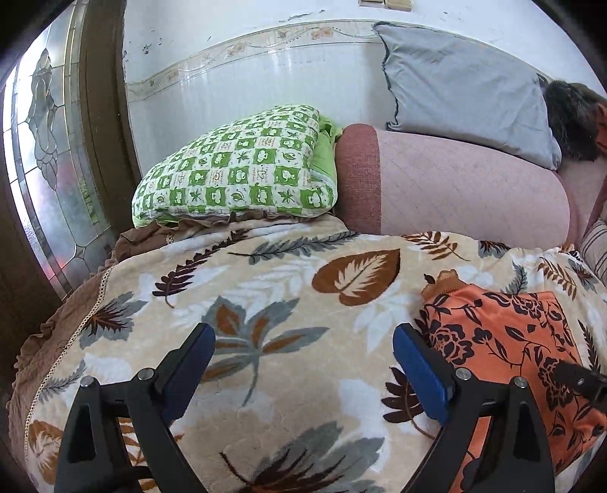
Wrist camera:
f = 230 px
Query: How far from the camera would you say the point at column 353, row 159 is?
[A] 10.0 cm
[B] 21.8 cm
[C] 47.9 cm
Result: C
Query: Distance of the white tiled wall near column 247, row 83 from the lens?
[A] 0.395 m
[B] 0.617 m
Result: B
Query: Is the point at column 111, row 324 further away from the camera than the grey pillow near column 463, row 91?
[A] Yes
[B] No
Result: B
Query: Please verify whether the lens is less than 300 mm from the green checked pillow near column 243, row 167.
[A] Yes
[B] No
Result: B
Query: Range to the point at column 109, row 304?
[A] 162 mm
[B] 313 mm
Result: B
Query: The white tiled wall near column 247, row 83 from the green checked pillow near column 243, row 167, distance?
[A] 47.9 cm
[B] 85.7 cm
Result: A
